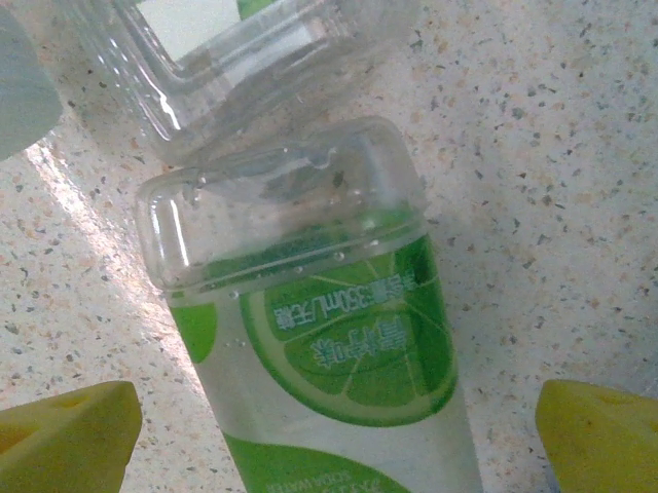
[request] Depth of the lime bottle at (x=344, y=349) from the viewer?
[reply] Around 7.6cm
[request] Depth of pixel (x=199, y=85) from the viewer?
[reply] Around 6.4cm
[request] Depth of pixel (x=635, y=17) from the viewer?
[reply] Around 11.5cm
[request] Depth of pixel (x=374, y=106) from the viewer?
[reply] Around 11.9cm
